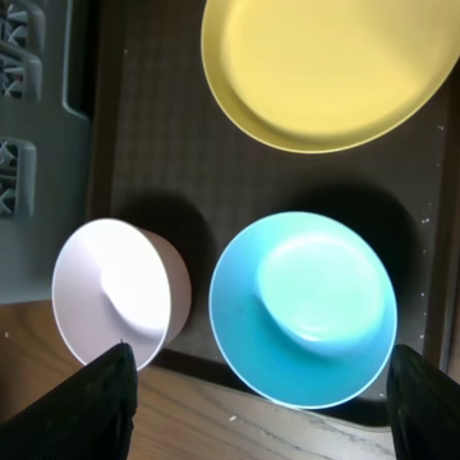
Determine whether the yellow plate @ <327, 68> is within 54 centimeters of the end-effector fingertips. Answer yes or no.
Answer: yes
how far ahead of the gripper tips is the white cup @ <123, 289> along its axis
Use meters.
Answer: approximately 0.235 meters
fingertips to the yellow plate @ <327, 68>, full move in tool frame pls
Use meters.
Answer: 0.048 meters to the right, 0.053 meters up and 0.238 meters forward
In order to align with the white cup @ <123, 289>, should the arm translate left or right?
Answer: left
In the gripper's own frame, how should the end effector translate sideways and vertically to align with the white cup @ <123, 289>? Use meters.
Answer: 0.118 meters to the left and 0.128 meters down
